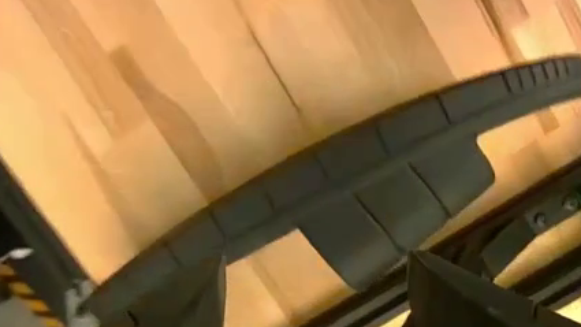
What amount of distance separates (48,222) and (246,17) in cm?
18.1

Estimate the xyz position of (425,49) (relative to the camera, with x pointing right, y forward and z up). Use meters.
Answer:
(0.083, 0.277, 0.069)

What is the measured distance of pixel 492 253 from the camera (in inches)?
10.13

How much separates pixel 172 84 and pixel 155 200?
0.074m

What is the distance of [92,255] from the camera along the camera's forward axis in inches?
11.26

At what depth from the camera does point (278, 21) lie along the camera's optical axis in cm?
27.7

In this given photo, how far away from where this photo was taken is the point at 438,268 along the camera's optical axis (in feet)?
0.303

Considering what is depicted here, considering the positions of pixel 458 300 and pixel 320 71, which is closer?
pixel 458 300

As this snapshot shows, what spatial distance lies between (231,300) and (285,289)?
0.119ft

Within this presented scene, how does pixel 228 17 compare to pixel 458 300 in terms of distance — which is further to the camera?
pixel 228 17

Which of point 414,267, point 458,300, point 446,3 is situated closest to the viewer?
point 458,300

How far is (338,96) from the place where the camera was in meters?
0.280

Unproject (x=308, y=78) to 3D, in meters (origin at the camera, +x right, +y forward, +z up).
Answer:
(0.011, 0.279, 0.052)

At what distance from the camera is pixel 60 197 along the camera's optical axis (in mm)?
281

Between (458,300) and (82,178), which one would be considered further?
(82,178)

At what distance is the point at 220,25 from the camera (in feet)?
0.907

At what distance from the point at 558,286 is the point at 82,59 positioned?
0.328 m

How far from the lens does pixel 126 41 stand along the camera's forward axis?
10.75 inches

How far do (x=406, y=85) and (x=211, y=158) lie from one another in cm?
13.0

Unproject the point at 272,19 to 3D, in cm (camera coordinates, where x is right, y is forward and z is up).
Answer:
(-1.1, 27.7, 8.7)

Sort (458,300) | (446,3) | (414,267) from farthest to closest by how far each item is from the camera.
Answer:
(446,3), (414,267), (458,300)

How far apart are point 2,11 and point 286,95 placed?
7.04 inches

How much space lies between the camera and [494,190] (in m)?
0.285
